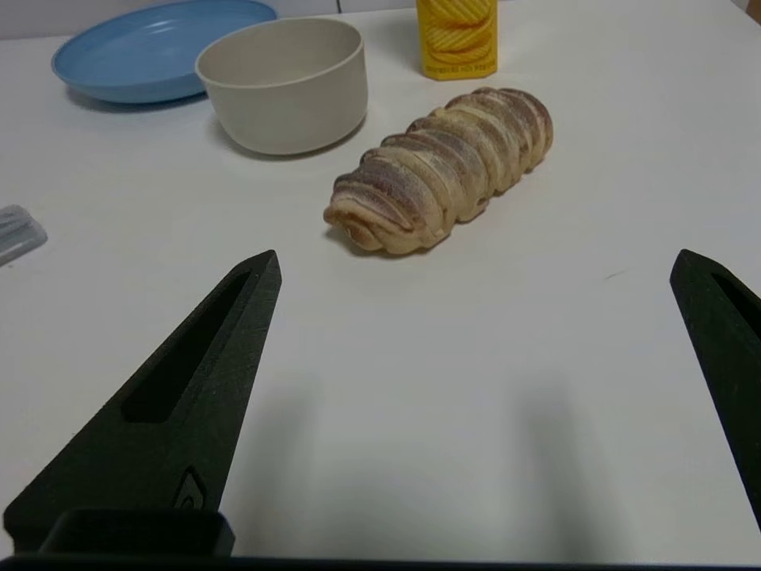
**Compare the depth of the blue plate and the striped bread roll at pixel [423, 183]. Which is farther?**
the blue plate

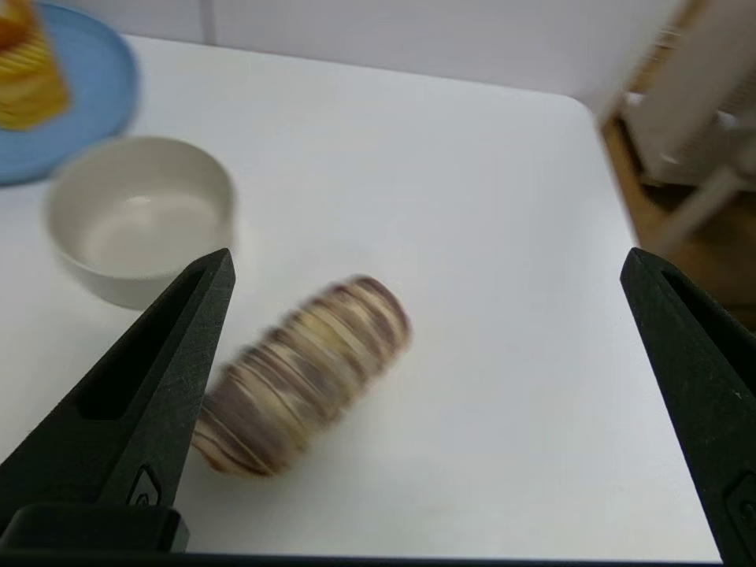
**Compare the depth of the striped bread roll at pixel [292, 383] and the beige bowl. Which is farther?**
the beige bowl

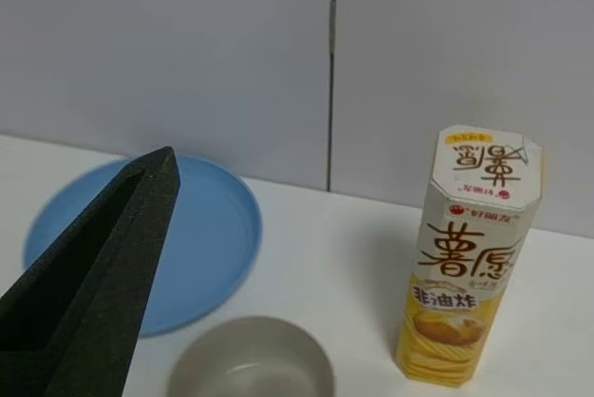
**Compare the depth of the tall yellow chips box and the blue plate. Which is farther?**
the blue plate

